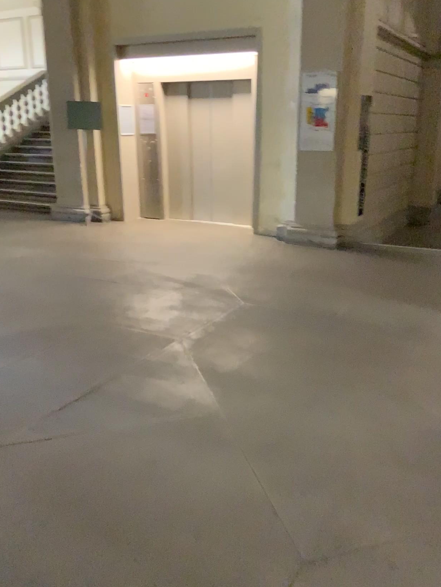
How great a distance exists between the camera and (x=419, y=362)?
3.70 meters

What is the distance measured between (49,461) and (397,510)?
1540 mm

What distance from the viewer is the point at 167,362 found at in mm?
3736

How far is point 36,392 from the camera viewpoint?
3323 millimetres

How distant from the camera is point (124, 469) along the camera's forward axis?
257cm

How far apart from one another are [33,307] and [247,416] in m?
2.49

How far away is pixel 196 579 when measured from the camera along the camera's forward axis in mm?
1948

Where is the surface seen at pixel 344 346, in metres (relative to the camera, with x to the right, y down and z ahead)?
(0.86, 0.38, 3.96)

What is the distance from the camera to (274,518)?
2255 millimetres

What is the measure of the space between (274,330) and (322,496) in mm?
1964

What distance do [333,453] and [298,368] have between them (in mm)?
980

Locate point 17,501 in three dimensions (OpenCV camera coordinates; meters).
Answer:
(-0.83, 0.86, 2.35)

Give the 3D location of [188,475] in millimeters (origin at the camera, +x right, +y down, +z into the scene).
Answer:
(-140, 810, 2533)

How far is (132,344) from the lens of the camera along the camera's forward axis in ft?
13.3

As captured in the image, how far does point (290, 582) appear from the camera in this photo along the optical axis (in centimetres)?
194

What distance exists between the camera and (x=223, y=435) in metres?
2.87

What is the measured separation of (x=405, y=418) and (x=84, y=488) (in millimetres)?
1674
